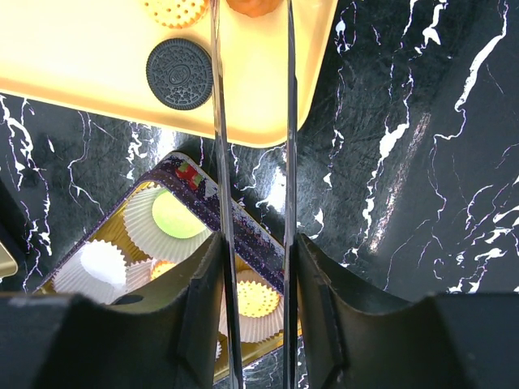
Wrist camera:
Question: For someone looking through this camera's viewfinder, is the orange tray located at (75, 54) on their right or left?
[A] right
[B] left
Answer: B

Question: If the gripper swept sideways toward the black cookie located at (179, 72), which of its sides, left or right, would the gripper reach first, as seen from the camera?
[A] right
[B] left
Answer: A

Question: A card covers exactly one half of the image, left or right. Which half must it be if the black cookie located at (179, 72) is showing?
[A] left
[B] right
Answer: B

